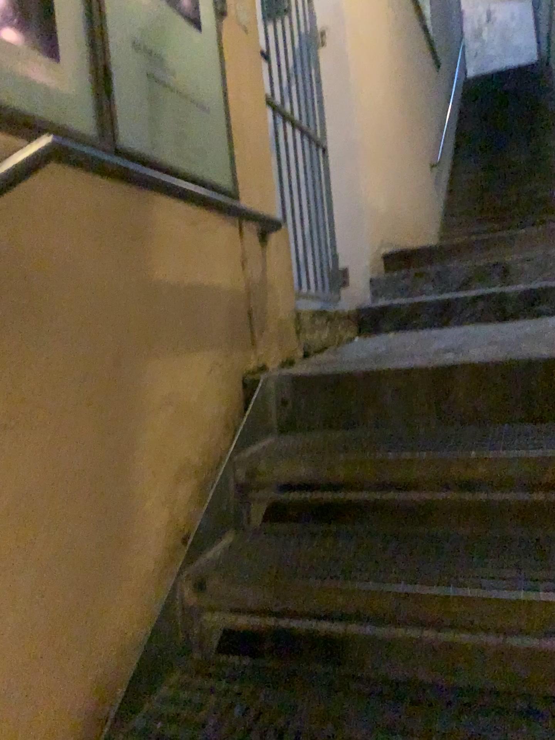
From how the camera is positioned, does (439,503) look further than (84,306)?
Yes

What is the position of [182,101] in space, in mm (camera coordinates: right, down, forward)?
(-248, -688, 1629)

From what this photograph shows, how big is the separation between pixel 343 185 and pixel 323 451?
243cm

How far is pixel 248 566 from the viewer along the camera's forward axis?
129cm

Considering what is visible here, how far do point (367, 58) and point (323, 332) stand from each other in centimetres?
253

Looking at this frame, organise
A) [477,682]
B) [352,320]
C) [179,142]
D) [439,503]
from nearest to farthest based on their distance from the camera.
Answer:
[477,682] < [439,503] < [179,142] < [352,320]

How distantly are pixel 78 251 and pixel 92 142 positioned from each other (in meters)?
0.26

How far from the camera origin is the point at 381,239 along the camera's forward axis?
12.8ft

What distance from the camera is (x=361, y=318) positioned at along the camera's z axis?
3.12 meters

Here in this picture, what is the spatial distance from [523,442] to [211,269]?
3.05 feet

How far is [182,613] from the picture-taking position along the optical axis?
123cm

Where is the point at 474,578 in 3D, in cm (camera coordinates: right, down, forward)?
(37, 40, 115)

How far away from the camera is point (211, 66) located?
182 centimetres

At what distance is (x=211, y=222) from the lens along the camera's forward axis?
175cm

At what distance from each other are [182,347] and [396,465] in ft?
1.94

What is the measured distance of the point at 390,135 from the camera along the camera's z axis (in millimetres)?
4480

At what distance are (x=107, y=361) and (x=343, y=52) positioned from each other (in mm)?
3041

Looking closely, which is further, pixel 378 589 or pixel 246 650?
pixel 246 650

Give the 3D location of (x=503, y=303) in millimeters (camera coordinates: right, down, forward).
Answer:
(1089, -280, 2963)

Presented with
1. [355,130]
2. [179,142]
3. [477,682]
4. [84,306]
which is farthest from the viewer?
[355,130]

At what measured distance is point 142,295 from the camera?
1.40m

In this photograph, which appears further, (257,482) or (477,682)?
(257,482)

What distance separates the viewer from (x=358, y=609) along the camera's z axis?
3.65ft
